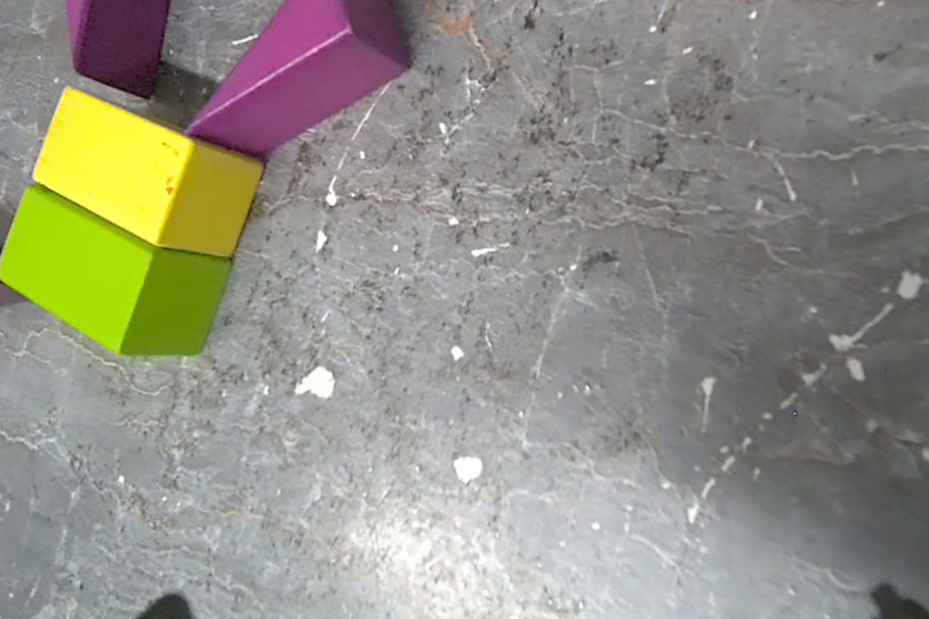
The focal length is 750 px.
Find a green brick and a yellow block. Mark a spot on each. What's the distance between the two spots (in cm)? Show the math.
Green brick: at (135, 293), depth ≈ 20.5 cm
Yellow block: at (165, 186), depth ≈ 20.8 cm
Difference in the image plane ≈ 2.8 cm
Depth difference = 20.8 − 20.5 = 0.3 cm
Distance = √(difference in the image plane² + depth difference²) = √(2.8² + 0.3²) = 2.8 cm
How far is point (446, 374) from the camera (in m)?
0.201
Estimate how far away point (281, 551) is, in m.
0.210
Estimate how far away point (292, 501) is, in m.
0.211
